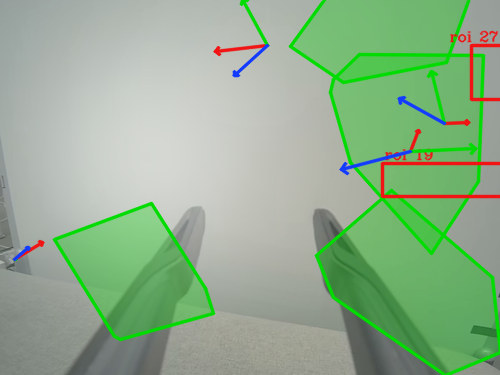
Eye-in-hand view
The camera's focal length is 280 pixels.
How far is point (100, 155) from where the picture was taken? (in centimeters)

62.2cm.

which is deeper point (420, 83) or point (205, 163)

Point (205, 163).

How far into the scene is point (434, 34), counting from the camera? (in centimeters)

43.0cm.

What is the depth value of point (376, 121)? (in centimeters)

48.0cm.

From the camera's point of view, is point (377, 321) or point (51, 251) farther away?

Point (51, 251).

